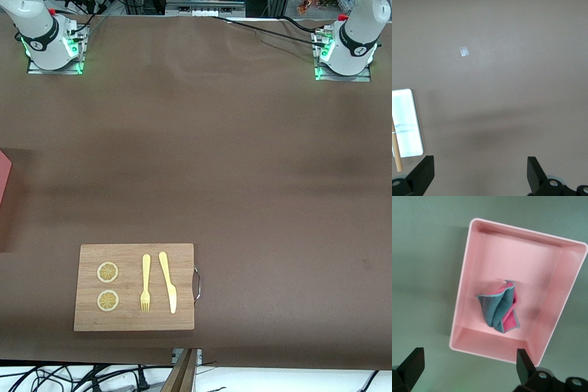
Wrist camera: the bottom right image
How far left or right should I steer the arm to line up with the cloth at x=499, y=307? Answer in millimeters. From here, 57 millimeters right.
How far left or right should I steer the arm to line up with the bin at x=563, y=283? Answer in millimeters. From here, 205 millimeters right.
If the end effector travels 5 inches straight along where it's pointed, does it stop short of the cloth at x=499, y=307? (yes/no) Yes
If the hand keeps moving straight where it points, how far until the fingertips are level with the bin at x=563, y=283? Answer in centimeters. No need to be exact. 22 centimeters.
